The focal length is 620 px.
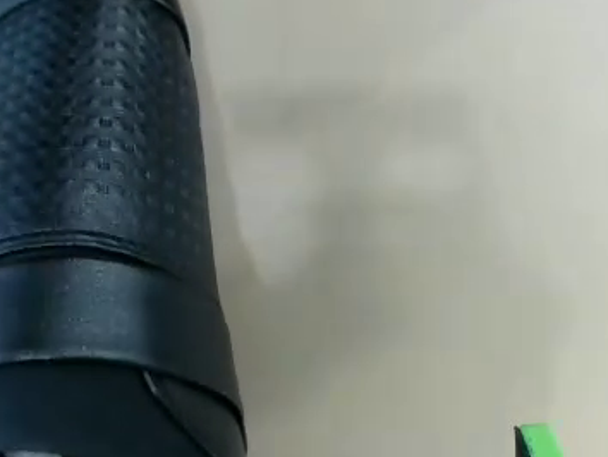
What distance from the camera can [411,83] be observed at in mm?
207

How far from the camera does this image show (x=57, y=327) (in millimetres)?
121

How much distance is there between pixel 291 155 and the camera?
0.673 feet

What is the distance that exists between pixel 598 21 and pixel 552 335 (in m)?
0.122

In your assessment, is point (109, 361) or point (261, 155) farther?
point (261, 155)

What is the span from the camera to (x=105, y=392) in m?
0.117

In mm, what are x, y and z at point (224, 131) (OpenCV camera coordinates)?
(-26, -32, 202)

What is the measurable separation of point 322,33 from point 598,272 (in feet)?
0.442

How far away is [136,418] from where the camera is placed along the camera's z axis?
117mm

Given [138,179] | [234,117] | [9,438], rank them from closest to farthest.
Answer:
1. [9,438]
2. [138,179]
3. [234,117]

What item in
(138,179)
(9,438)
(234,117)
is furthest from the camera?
(234,117)

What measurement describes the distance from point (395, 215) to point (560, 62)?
0.278 ft

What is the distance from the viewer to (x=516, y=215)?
0.703 feet

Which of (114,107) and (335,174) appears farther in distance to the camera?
(335,174)

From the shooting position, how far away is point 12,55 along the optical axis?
0.149 meters

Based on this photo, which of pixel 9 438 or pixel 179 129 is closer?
pixel 9 438

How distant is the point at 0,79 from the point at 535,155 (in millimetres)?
175

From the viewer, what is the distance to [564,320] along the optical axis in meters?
0.220

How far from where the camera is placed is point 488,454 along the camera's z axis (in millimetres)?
223

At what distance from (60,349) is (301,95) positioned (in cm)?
11.9

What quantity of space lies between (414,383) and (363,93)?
4.07 inches

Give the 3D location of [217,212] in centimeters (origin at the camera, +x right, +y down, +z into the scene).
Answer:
(-2.9, -0.6, 20.5)

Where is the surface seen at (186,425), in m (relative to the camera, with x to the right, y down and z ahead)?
(-0.024, 0.040, 0.122)
